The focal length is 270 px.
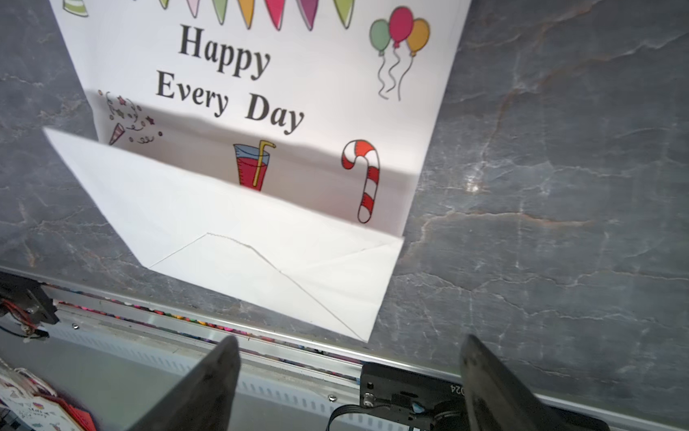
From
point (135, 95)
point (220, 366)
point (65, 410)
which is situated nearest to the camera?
point (220, 366)

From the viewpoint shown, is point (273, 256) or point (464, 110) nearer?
point (464, 110)

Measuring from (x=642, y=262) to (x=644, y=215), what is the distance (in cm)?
2.9

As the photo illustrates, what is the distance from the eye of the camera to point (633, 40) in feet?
0.327

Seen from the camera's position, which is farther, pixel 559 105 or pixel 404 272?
pixel 404 272

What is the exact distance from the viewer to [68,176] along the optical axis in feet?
0.720

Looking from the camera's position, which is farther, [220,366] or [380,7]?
[380,7]

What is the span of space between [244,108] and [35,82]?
15.5cm

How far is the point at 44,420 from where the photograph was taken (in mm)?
637

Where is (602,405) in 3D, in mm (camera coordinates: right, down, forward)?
(194, 133, 211)

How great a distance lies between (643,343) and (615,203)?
10.4cm

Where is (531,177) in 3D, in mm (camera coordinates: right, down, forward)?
(94, -18, 136)

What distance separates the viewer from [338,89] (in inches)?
5.14

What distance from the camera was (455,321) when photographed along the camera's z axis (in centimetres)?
20.0

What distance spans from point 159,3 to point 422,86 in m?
0.135

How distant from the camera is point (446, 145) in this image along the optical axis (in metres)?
0.135

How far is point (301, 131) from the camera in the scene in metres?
0.148

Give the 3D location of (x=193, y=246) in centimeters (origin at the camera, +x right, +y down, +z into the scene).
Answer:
(-12.0, 2.2, 22.1)

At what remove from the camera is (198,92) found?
0.151m

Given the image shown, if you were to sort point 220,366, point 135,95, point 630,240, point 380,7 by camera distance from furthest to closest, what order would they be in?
point 135,95 → point 630,240 → point 380,7 → point 220,366

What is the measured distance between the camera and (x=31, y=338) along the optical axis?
1.416 feet

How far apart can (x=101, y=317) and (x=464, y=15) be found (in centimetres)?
45.9

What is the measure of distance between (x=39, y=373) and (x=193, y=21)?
0.712 metres
